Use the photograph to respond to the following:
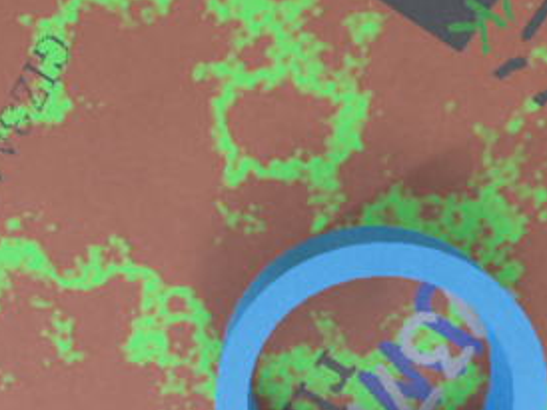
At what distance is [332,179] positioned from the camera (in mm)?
242

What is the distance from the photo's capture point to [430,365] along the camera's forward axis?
252 mm

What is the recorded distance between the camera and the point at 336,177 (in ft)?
0.793

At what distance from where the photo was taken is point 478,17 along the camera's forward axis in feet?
0.769

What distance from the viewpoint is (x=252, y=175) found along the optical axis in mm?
241
